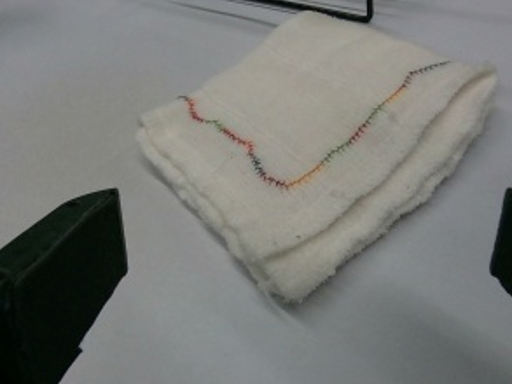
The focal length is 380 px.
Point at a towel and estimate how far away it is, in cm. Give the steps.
Location: (313, 149)
Endpoints: (202, 223), (425, 50)
Span in pixels = √((425 − 202)² + (223 − 50)²) = 282 px
Physical span ≈ 14.5 cm
Distance from the camera = focal length × physical span ÷ span in pixels = 380 × 14.5 ÷ 282 = 19.5 cm
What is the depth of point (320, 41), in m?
0.23
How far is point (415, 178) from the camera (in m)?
0.16
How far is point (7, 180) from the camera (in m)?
0.23
